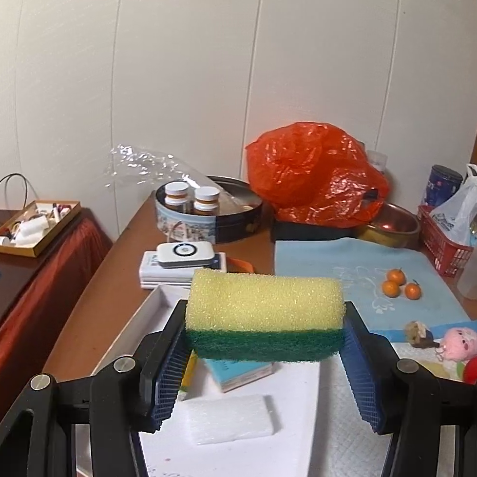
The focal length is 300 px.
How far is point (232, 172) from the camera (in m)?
0.85
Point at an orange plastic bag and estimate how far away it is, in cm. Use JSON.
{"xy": [315, 174], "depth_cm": 62.0}
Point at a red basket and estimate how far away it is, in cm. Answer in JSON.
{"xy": [450, 255], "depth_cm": 59.0}
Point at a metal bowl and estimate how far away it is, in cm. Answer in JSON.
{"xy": [404, 233], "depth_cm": 63.9}
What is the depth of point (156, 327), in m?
0.41
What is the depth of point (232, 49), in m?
0.68
